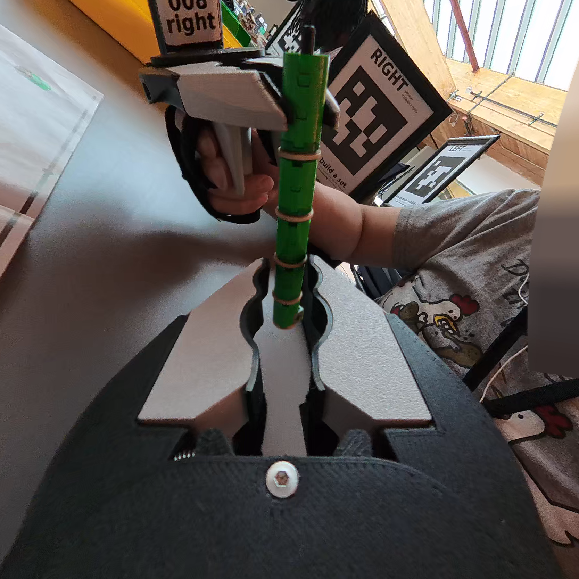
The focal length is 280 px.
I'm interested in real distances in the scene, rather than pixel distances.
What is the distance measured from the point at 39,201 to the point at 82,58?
23.1 centimetres

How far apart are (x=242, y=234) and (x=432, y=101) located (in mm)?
531

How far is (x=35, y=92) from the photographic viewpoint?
0.196 metres

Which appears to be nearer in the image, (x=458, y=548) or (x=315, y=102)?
(x=458, y=548)

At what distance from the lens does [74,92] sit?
23.0 cm

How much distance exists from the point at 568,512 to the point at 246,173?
0.378m

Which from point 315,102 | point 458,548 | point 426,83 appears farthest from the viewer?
point 426,83

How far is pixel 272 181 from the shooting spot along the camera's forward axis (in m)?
0.214

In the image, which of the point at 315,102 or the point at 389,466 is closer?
the point at 389,466

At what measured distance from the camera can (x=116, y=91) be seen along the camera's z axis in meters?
0.284

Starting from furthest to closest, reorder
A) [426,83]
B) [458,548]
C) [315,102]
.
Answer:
[426,83] → [315,102] → [458,548]

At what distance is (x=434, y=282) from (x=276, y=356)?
0.256m

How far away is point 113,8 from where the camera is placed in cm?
33.3

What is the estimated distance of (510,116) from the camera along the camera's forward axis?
461.9cm

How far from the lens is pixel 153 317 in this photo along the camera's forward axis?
16.2 centimetres

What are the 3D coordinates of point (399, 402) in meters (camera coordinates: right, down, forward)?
(0.026, 0.027, 0.068)

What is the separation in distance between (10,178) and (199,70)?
0.112m

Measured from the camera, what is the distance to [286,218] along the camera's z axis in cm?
12.2

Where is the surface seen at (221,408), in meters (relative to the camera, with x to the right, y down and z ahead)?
(-0.016, 0.028, 0.067)

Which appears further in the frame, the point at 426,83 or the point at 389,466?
the point at 426,83

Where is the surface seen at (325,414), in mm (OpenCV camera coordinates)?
(9, 32, 73)

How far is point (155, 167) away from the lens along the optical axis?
256 mm

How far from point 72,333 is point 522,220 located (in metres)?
0.435
